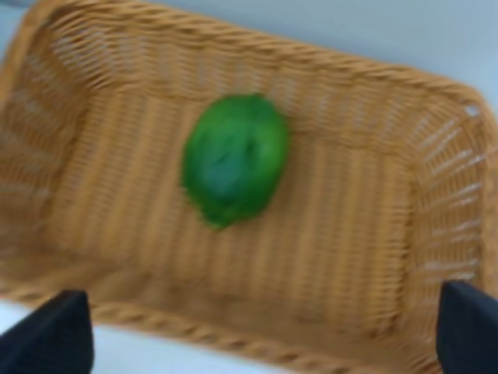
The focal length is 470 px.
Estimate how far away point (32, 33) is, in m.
0.279
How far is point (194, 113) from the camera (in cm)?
33.6
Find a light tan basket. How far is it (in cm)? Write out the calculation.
Position in the image: (366, 78)
Edge pixels: (209, 347), (283, 38)
Apparent span = √((283 − 209)² + (347 − 38)²) = 318 px
Actual span ≈ 18.9 cm
Depth = focal length × actual span / apparent span = 470 × 18.9 / 318 = 27.9 cm
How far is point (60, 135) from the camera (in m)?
0.308
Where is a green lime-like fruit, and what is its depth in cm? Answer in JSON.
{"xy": [233, 159], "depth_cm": 26.1}
